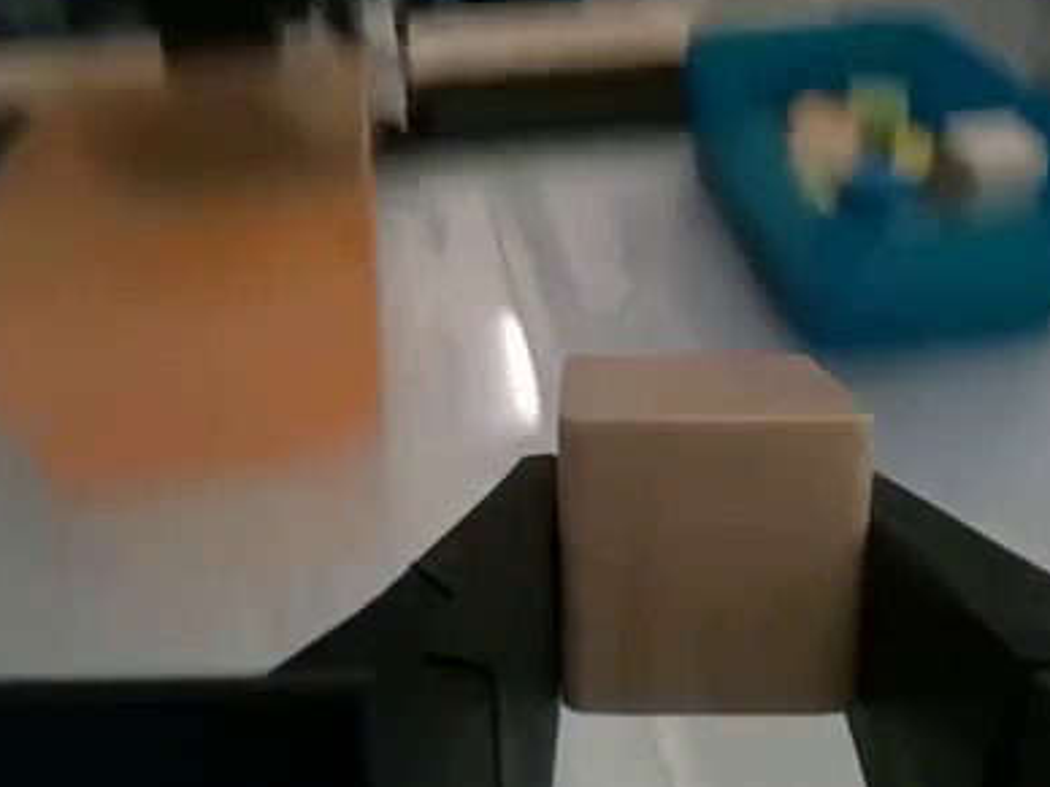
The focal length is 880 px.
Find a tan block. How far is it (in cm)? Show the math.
Pixel: (715, 442)
Edge pixels: (561, 534), (864, 534)
Size in the image = 864 - 561 = 303 px
Real size ≈ 2.9 cm
Depth = focal length · real size / size in the image = 880 · 2.9 / 303 = 8.4 cm
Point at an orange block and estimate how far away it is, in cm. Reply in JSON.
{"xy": [150, 320], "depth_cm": 23.8}
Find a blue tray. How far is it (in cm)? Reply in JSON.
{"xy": [932, 277], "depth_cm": 30.4}
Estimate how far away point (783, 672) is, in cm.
8.9
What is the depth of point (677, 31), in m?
0.58
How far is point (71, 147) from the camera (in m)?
0.31
